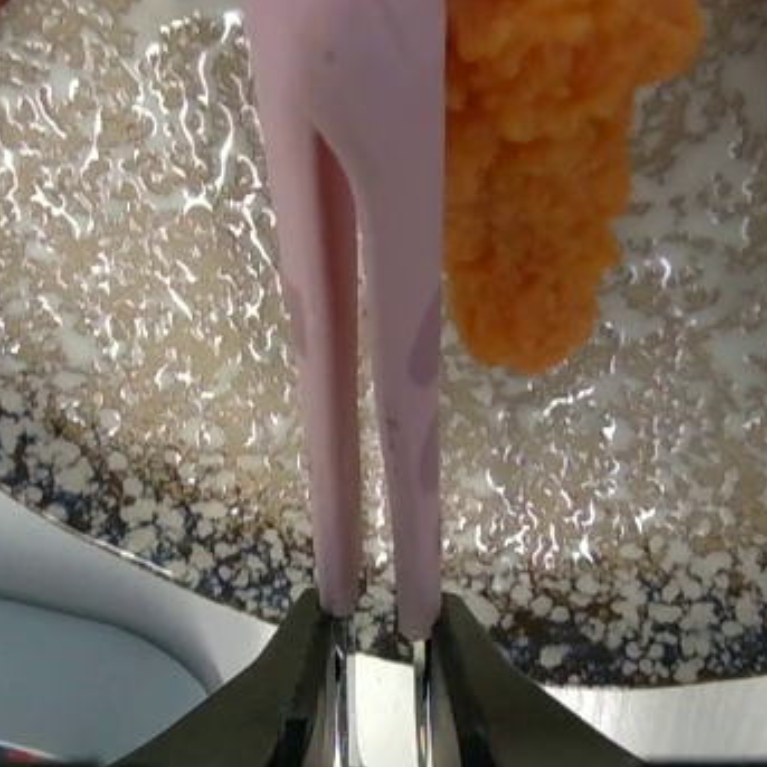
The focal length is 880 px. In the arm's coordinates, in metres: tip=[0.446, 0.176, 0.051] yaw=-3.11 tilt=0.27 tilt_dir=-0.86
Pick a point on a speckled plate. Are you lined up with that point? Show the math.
Speckled plate: pixel (750, 486)
Spot straight below the gripper: (410, 497)
Offset right in the image ≈ 0.061 m
Offset up in the image ≈ 0.009 m
Image right, in the arm's axes = (cos(yaw), sin(yaw)) = (cos(-3.11), sin(-3.11)) = (-1.000, -0.032)
Image up, in the arm's axes = (-sin(yaw), cos(yaw)) = (0.032, -1.000)
Move = offset right · image right + offset up · image up = 0.061 · (-1.000, -0.032) + 0.009 · (0.032, -1.000) = (-0.061, -0.011) m
New position = tip + move = (0.446, 0.176) + (-0.061, -0.011) = (0.385, 0.165) m
Length of the move = √((-0.061)² + (-0.011)²) = 0.062 m
Lined up (within 0.02 m)? 0.062 ≥ 0.02, so no
